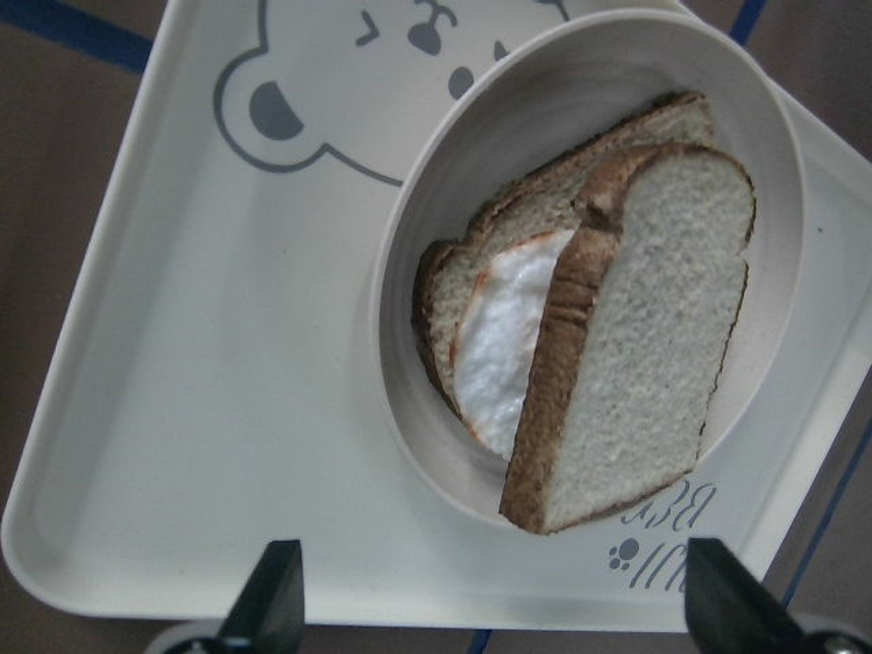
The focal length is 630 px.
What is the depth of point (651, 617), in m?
0.339
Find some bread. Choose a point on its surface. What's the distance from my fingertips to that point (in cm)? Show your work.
Where the fingertips would meet: at (488, 556), depth ≈ 16.0 cm
Bread: at (646, 289), depth ≈ 20.7 cm
Ahead = object depth − fingertip depth = 20.7 − 16.0 = 4.7 cm
Right of the fingertips ≈ 5.5 cm
Down from the fingertips ≈ -7.1 cm
Straight-line distance = √(ahead² + right² + down²) = √(4.7² + 5.5² + (-7.1)²) = 10.1 cm
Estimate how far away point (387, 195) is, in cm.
21.2
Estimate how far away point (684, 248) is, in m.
0.209
